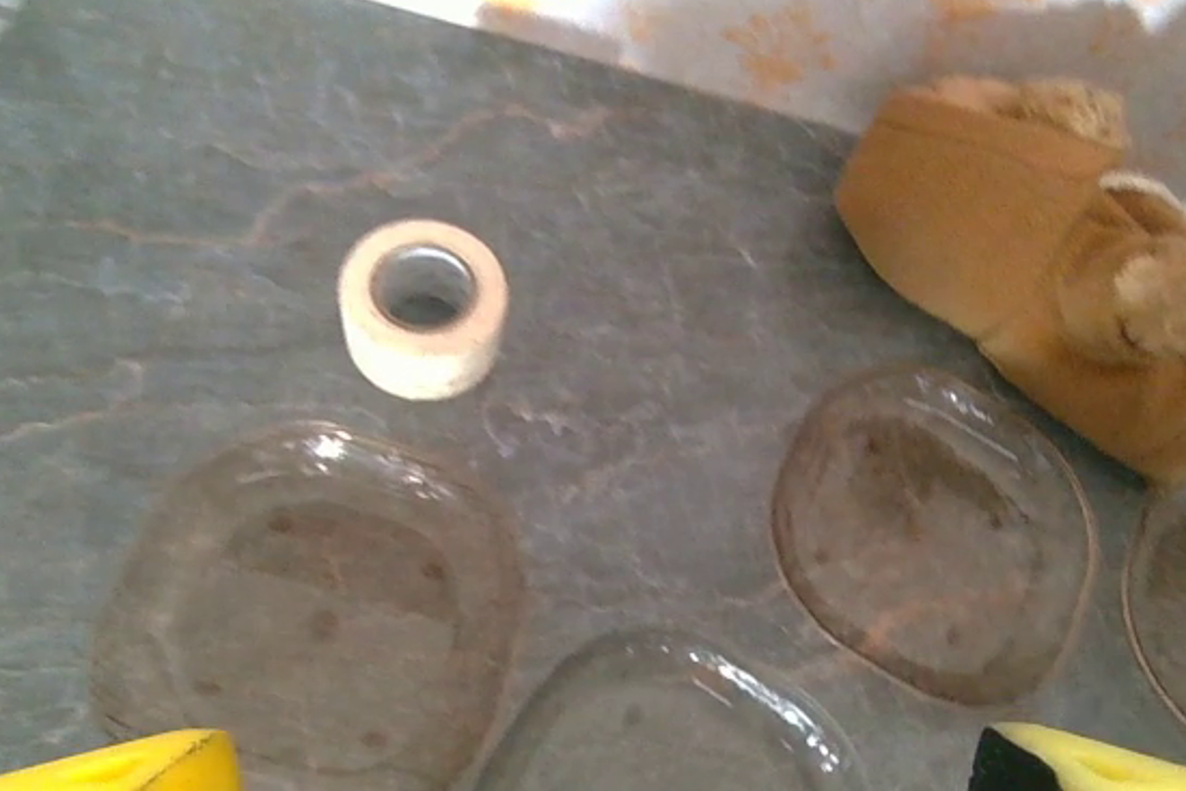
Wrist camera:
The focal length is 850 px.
### To make the white tape roll at (421, 283)'s bounding box enclose the brown plush toy at (988, 197) as well, do you extend it on the right or left side?
Right

### If you cut the picture in two and binned the half with the binned plate at (930, 520), which half, left or right, did you bin?
Right

### To put the white tape roll at (421, 283) on the opposite side of the brown plush toy at (988, 197) in the camera's view, should it be moved right or left?
Right

### Is it false that the white tape roll at (421, 283) is smaller than the binned plate at (930, 520) in real life?
No

